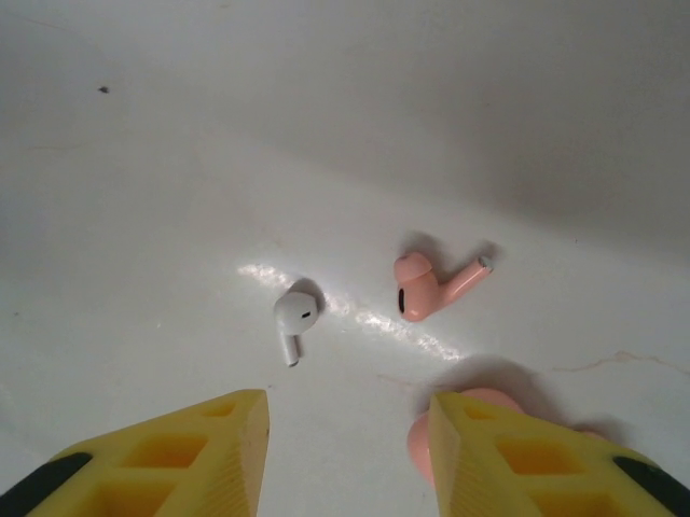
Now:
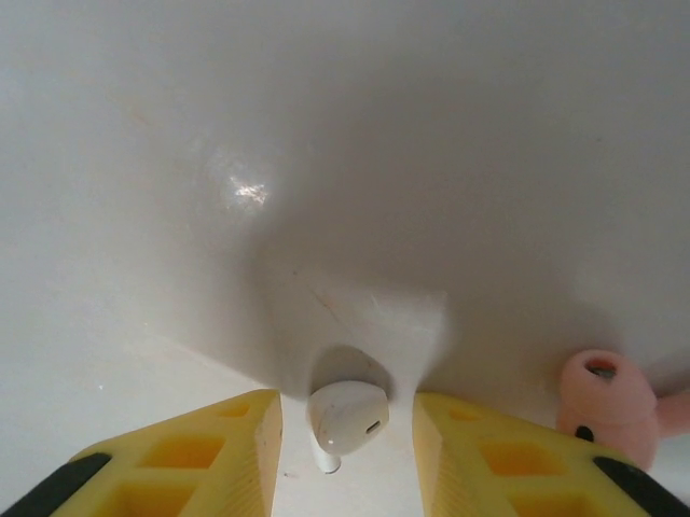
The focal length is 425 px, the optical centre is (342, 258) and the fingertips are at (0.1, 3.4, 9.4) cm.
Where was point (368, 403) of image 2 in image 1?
[304, 301]
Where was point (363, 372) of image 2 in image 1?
[304, 289]
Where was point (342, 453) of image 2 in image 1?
[294, 333]
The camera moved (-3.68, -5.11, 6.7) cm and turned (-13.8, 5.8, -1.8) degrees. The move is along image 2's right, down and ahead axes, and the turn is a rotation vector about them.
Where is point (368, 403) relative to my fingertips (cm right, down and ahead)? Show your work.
Match in image 1: (304, 301)
Lens distortion: small
With the camera's turn undone = (304, 301) rotated by (13.8, -5.8, 1.8) degrees = (260, 196)
Disparity in y = 196 − 403 = -207 px
Pixels from centre = 196 − 258 = -62 px
Depth = (focal length × move down − pixels from centre × move ahead) ÷ disparity = (425 × (-5.11) − (-62) × 6.7) ÷ (-207) = (-2171.75 − (-415.4)) ÷ (-207) = -1756.35 ÷ (-207) = 8.5 cm
Right of the camera = (x − centre x) × depth ÷ focal length = (368 − 342) × 8.5 ÷ 425 = 0.5 cm
Down from the camera = (y − centre y) × depth ÷ focal length = (403 − 258) × 8.5 ÷ 425 = 2.9 cm
Offset = (right, down, depth) − fingertips = (0.5, 2.9, 8.5) − (0.1, 3.4, 9.4) = (0.4, -0.5, -0.9) cm
Is that point where the fingertips would close? yes
